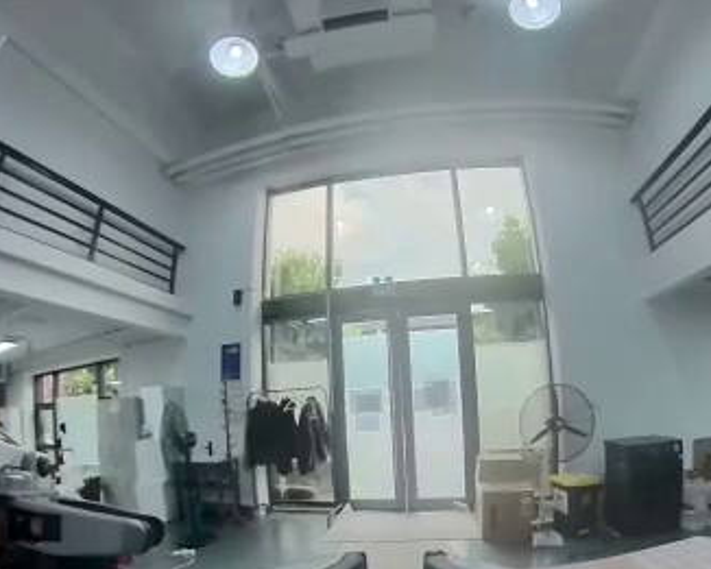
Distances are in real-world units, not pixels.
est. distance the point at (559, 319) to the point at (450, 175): 2.4 m.
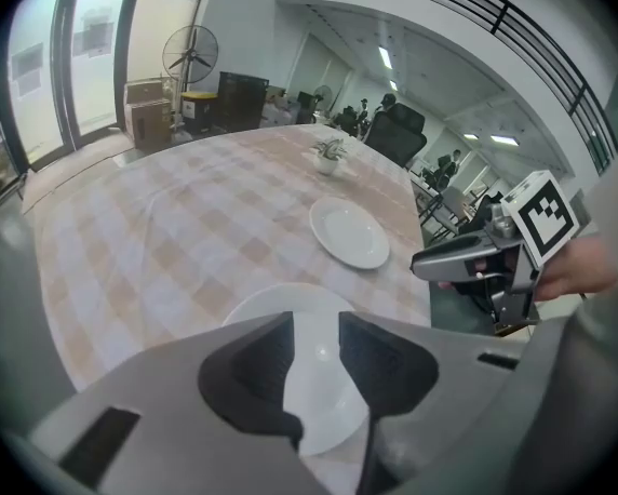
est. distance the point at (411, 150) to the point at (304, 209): 1.5 m.
